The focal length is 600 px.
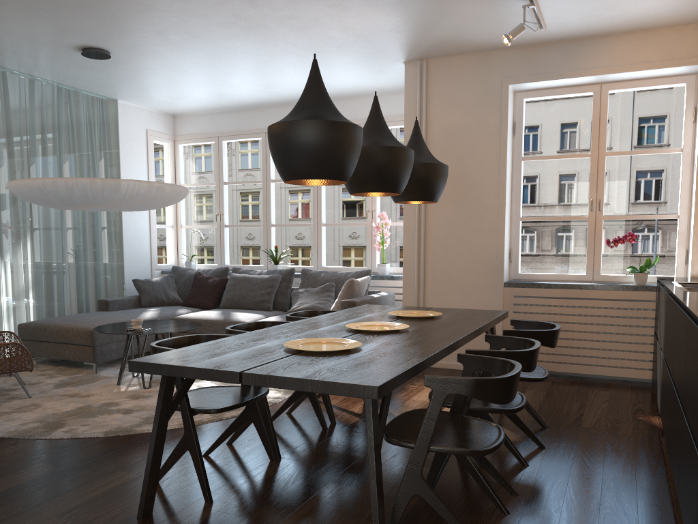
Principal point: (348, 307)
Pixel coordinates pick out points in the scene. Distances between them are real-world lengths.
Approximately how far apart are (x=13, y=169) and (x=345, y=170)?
4614 millimetres

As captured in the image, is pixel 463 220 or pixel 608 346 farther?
pixel 463 220

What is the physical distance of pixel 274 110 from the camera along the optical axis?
23.5 ft

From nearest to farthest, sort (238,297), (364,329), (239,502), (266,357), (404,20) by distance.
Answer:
1. (266,357)
2. (239,502)
3. (364,329)
4. (404,20)
5. (238,297)

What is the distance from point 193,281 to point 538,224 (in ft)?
168

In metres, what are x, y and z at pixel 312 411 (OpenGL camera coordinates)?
(-0.25, -0.72, -4.15)

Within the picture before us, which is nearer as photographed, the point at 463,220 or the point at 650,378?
the point at 650,378

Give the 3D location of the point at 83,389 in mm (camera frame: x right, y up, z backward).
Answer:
(-2073, -644, -4707)

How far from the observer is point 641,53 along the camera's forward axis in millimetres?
4701

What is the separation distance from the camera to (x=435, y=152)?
544 centimetres

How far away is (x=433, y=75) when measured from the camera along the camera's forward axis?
5.38 m

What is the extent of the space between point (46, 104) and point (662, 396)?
6.07 m

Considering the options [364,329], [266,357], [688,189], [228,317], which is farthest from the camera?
[228,317]

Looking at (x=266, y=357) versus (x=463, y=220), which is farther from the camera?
(x=463, y=220)

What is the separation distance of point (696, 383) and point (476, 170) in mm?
3494

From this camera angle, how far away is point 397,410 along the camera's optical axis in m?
4.18

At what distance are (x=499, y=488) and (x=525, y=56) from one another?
148 inches

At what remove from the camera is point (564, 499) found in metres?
2.73

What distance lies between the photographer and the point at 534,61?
503cm

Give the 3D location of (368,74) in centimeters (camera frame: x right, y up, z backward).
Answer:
(19, 227, -588)

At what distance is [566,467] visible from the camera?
311 cm

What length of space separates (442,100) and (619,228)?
166 feet

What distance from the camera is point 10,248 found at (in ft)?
18.9
